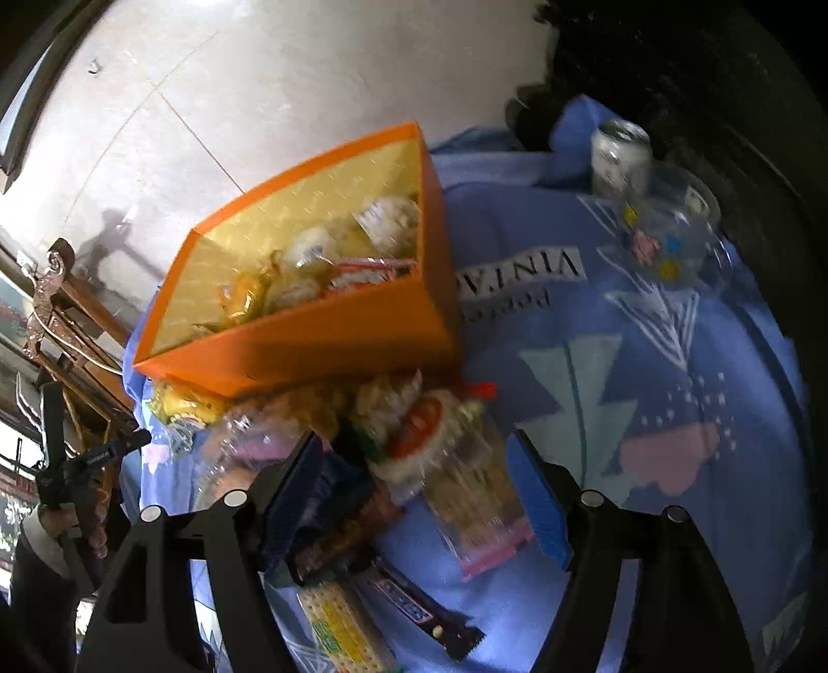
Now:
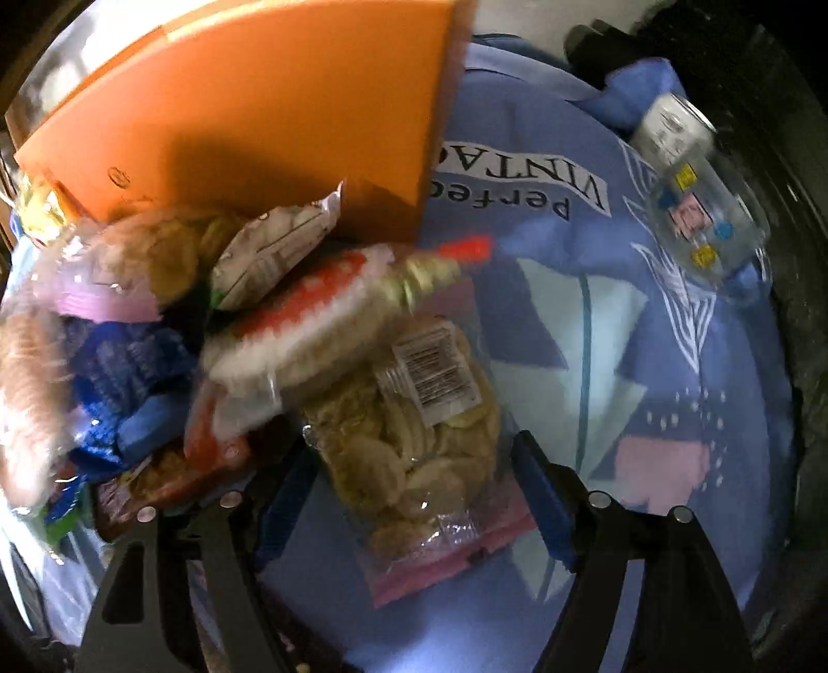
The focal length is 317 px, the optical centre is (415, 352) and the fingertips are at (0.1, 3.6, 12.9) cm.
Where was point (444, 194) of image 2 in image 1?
[467, 320]
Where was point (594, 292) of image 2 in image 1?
[574, 357]
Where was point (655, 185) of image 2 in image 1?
[618, 220]
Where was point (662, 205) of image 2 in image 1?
[623, 244]
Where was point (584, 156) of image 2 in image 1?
[556, 230]
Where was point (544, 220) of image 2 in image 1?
[532, 315]
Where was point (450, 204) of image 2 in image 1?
[472, 326]
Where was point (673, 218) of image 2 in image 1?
[634, 253]
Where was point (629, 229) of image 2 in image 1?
[603, 280]
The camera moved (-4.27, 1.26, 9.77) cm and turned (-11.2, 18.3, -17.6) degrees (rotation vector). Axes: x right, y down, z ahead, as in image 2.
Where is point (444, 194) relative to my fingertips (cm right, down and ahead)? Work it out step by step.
Same point in image 1: (467, 320)
Lens distortion: too large to triangulate
Depth by eye ≈ 16.2 cm
Right of the camera ≈ 1.6 cm
Down from the camera ≈ -8.9 cm
From the fingertips = (right, down, depth) − fingertips = (1.6, -8.9, 16.2) − (0.1, 3.6, 12.9) = (1.5, -12.5, 3.3) cm
Would closing now pinch that exact spot? no
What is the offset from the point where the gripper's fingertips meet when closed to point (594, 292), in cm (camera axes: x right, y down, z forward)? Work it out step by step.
Same point in image 1: (574, 357)
Lens distortion: noticeable, but triangulation still works here
Corrected for the turn = (574, 357) rotated by (11.2, -18.3, 17.6) degrees = (464, 327)
Disparity in x = 464 − 594 = -130 px
Pixels from centre = 464 − 415 = 49 px
Depth = (focal length × move right − pixels from centre × move ahead) / disparity = (317 × (-4.27) − 49 × 9.77) / (-130) = (-1353.59 − 478.73) / (-130) = -1832.32 / (-130) = 14.1 cm
Right of the camera ≈ 9.1 cm
Down from the camera ≈ -3.0 cm
From the fingertips = (right, down, depth) − fingertips = (9.1, -3.0, 14.1) − (0.1, 3.6, 12.9) = (9.0, -6.6, 1.2) cm
Would closing now pinch that exact spot? no
